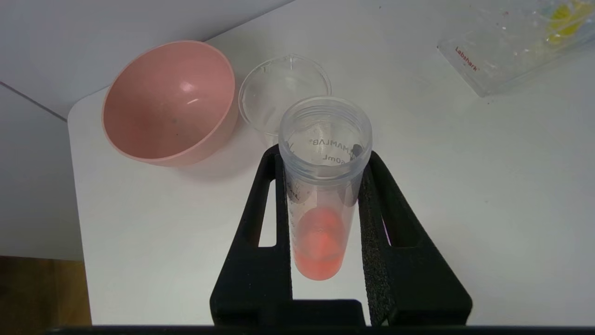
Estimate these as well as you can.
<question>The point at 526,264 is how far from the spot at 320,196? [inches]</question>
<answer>10.8 inches.</answer>
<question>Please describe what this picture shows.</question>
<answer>A black gripper holds a clear tube with a reddish-orange lower end above a white surface, on which there are a pink cup, a clear round container and a transparent plastic item with a yellow part.</answer>
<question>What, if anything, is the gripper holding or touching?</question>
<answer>A clear plastic tube with a reddish-orange lower end.</answer>
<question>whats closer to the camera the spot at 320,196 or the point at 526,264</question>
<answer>The spot at 320,196.</answer>
